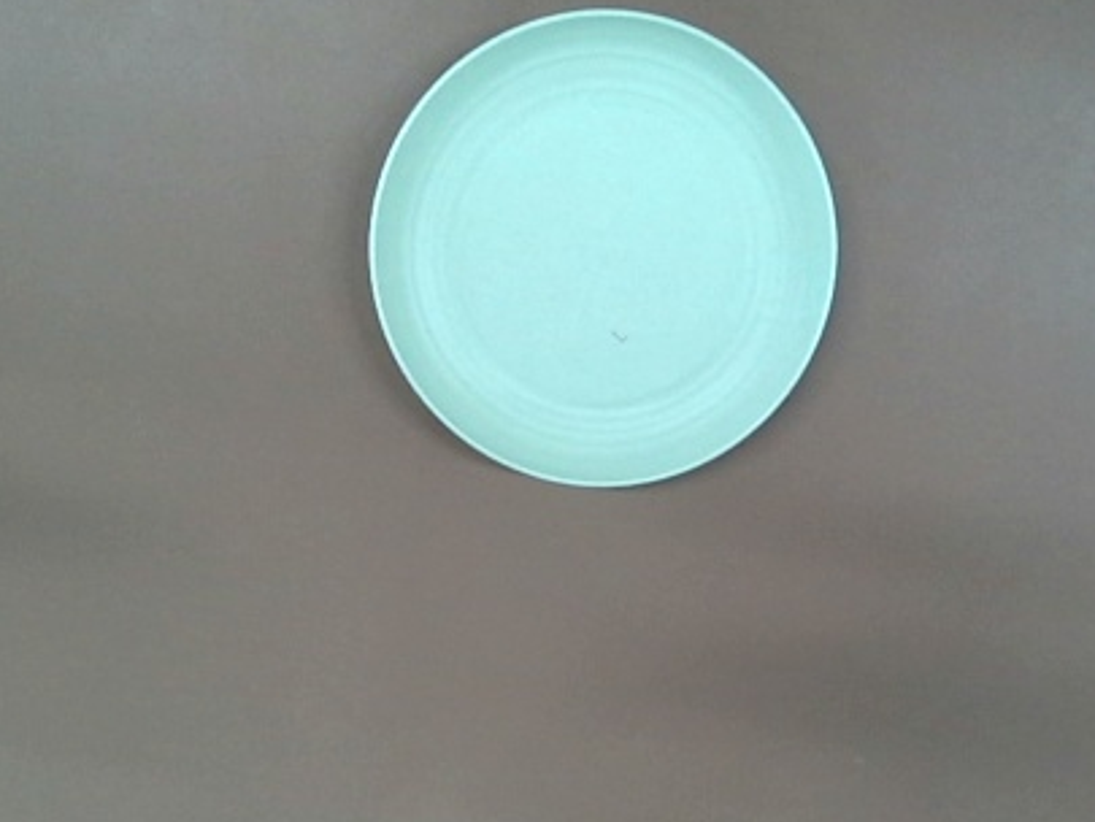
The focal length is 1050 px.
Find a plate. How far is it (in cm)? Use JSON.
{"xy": [604, 231], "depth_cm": 51.3}
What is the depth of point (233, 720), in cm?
58.1
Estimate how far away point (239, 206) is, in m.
0.52
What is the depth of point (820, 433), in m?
0.54
